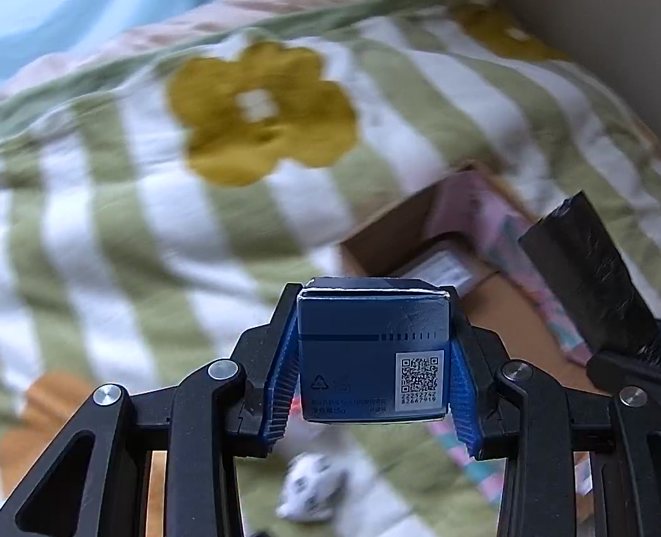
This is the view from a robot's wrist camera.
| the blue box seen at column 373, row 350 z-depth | 9.6 cm |
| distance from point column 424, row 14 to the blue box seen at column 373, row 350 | 72.7 cm |
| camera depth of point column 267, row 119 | 48.3 cm |
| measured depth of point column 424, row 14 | 61.4 cm |
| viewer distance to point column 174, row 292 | 41.6 cm |
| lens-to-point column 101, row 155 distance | 46.7 cm |
